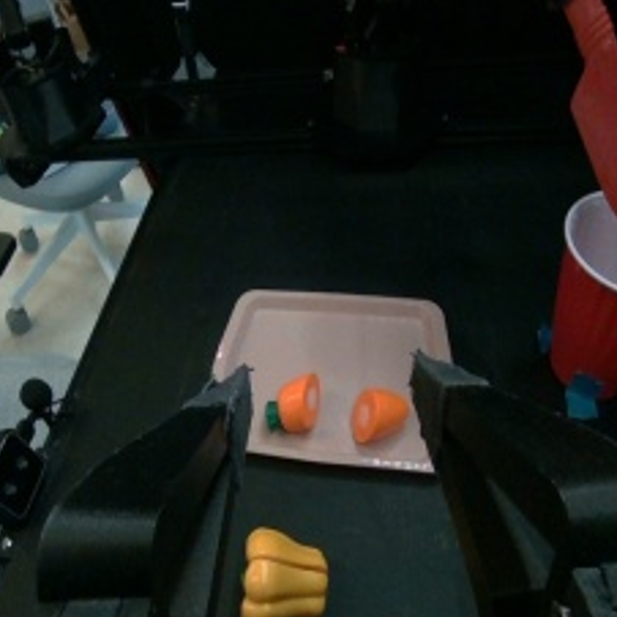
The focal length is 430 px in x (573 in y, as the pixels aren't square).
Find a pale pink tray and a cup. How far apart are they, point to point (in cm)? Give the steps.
Pale pink tray: at (353, 342), depth ~ 41.8 cm
Cup: at (607, 328), depth ~ 29.8 cm
Difference in the image plane ~ 16.8 cm
Depth difference = 41.8 - 29.8 = 12.0 cm
Distance = sqrt(difference in the image plane**2 + depth difference**2) = sqrt(16.8**2 + 12.0**2) = 20.6 cm
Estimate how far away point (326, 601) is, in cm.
28.7
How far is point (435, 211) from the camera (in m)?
0.539
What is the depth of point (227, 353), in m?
0.413
